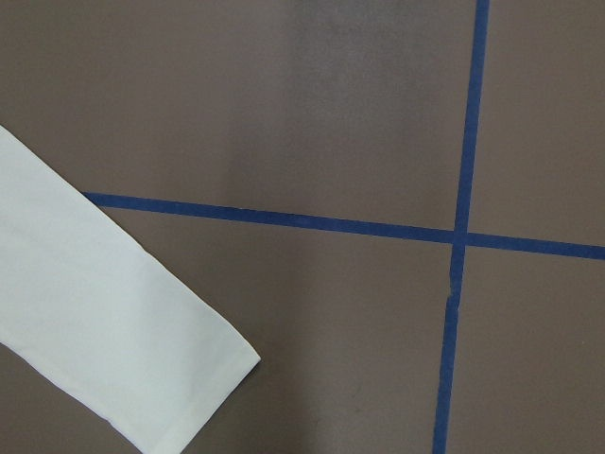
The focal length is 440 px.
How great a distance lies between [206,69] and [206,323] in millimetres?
200

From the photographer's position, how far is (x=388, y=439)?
0.332 metres

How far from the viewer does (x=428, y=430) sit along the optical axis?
33.1 cm

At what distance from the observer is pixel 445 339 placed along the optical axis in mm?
333

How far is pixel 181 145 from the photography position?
346 millimetres

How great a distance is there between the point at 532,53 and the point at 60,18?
0.377 meters

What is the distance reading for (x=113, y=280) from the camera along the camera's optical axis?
1.129 feet

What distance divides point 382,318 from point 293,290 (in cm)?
7.1

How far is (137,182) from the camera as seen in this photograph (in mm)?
347

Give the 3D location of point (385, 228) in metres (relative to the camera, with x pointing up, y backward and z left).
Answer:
(-0.002, -0.337, -0.063)

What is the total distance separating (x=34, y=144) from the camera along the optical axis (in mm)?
352

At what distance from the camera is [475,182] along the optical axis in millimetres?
335

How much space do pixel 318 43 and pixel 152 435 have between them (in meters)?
0.331

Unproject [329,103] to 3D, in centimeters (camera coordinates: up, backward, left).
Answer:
(9.5, -34.2, -2.0)

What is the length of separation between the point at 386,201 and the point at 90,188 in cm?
23.4

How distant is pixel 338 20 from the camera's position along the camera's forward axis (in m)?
0.344

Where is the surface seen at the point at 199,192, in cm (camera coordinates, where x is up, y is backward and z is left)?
(2.6, -34.4, 8.2)

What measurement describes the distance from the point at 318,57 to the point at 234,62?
6.6 cm
